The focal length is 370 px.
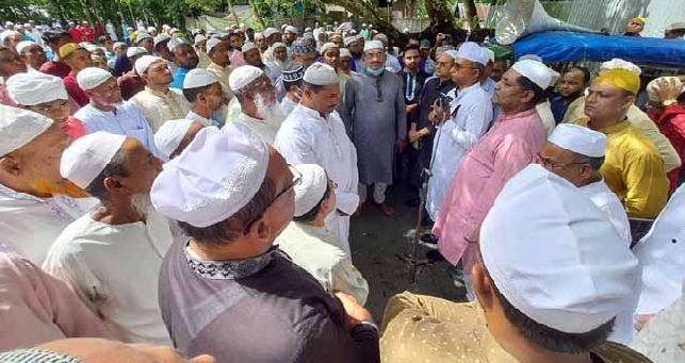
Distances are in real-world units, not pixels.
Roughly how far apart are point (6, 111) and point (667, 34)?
997 cm

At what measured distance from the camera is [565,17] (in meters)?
12.6

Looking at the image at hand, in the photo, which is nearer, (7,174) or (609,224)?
(609,224)

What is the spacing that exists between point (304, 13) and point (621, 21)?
17409 millimetres

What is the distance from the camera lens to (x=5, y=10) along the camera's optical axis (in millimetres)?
25065

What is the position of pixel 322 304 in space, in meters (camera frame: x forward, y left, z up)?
(1.00, 0.05, -0.33)

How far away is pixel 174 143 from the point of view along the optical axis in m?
2.29

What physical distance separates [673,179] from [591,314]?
3.47 metres

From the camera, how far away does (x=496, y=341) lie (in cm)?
85

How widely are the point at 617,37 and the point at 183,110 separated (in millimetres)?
6479

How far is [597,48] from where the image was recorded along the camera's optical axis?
503 centimetres

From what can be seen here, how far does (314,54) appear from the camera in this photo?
5487 mm

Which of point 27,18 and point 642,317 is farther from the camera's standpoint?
point 27,18

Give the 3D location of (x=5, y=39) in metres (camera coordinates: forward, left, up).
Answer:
(7.81, 6.92, 2.91)

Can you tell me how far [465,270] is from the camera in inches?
121

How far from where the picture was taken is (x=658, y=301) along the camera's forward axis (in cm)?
199

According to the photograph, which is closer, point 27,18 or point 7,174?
point 7,174

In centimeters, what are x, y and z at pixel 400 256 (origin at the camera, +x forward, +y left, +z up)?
(396, -62, -80)

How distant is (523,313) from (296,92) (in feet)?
11.0

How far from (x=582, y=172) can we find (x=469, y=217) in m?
0.93

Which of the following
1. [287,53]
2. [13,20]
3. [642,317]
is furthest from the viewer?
[13,20]

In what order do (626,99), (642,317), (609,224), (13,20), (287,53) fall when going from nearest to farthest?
(609,224) < (642,317) < (626,99) < (287,53) < (13,20)

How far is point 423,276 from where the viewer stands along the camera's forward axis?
365 centimetres
